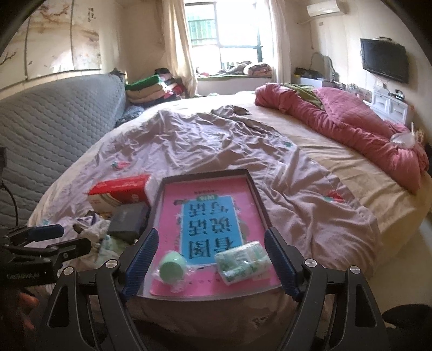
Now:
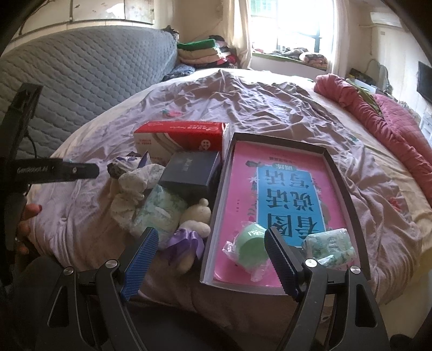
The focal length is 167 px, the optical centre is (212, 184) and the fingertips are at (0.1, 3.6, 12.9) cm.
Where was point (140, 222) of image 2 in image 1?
[99, 262]
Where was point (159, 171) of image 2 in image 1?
[107, 224]
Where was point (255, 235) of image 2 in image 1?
[167, 261]
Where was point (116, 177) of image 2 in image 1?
[80, 233]
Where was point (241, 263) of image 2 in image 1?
[162, 280]
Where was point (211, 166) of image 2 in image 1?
[138, 215]
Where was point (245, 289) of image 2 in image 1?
[173, 298]
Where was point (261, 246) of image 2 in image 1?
[172, 267]
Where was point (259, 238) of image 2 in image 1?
[169, 262]
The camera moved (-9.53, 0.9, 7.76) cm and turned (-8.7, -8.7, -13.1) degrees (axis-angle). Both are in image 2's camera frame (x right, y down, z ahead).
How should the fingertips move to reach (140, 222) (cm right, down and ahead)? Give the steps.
Same point in image 1: (99, 262)
Lens distortion: too large to triangulate
Estimated depth ≈ 18.2 cm
Right of the camera ≈ -8.6 cm
Down from the camera ≈ 4.4 cm
Offset = (right, down, depth) − fingertips = (-8.6, 4.4, 18.2) − (0.1, 3.6, 12.9) = (-8.7, 0.8, 5.3) cm
Between the fingers? no
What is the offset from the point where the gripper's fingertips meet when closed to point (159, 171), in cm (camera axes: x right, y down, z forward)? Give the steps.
Same point in image 1: (107, 224)
Lens distortion: too large to triangulate
Estimated depth ≈ 22.9 cm
Right of the camera ≈ -7.5 cm
Down from the camera ≈ -2.0 cm
Offset = (right, down, depth) − fingertips = (-7.5, -2.0, 22.9) − (0.1, 3.6, 12.9) = (-7.6, -5.6, 10.0) cm
Between the fingers? no
